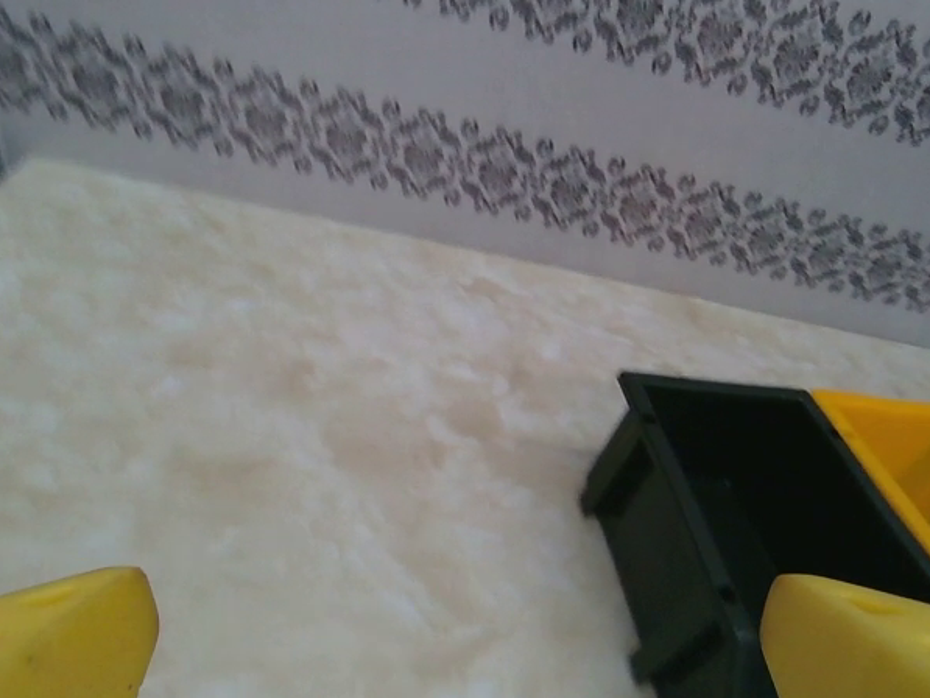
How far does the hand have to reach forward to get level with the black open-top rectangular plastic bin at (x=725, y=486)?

242 millimetres

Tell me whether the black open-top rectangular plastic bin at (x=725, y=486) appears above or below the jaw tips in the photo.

above

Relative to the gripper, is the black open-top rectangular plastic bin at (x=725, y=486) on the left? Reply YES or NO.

NO

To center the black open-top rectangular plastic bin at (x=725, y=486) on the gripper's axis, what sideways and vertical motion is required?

165 millimetres right, then 154 millimetres down

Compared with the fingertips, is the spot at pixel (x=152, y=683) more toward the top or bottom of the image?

bottom

